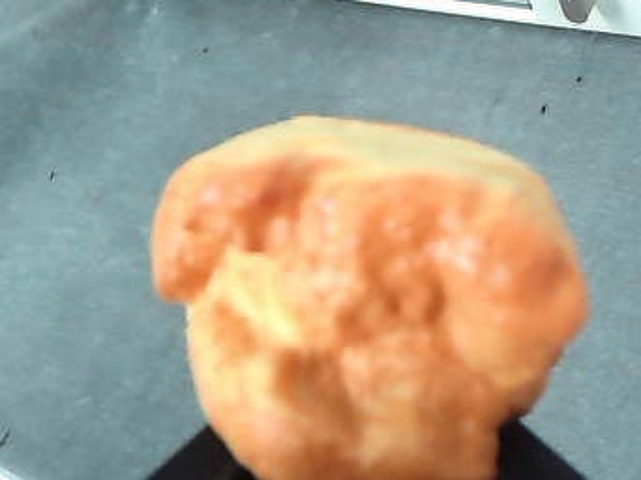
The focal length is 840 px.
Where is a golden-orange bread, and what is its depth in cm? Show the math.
Location: (379, 285)
Opposite edges: (160, 206), (532, 400)
Size in the image = √((532 − 160)² + (400 − 206)²) = 420 px
Real size ≈ 4.6 cm
Depth = focal length × real size ÷ size in the image = 840 × 4.6 ÷ 420 = 9.2 cm
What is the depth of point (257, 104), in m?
0.486
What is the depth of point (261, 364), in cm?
8.4
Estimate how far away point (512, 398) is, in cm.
8.9
